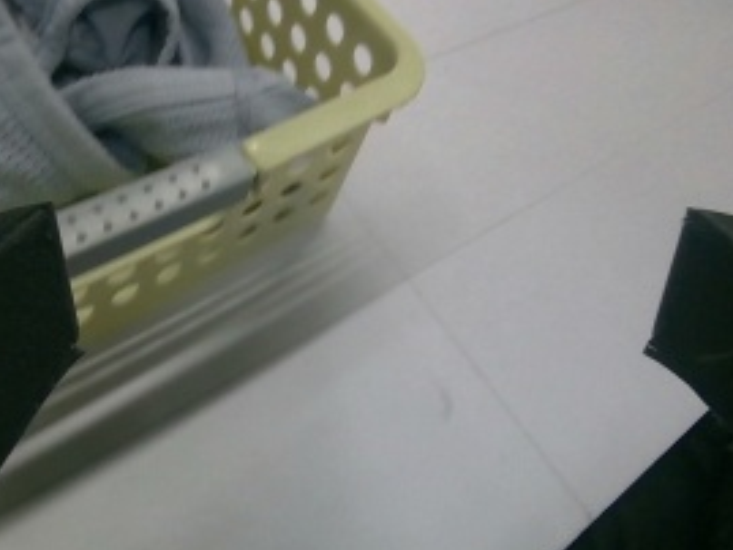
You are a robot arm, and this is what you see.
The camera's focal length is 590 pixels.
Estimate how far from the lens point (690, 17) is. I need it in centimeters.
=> Approx. 38 centimeters.
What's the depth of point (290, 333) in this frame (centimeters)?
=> Approx. 21 centimeters.
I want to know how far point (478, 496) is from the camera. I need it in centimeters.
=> Approx. 20 centimeters.
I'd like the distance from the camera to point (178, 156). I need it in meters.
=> Approx. 0.19 meters.
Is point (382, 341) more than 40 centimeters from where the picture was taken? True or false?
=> False.
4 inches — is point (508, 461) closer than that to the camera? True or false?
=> False.
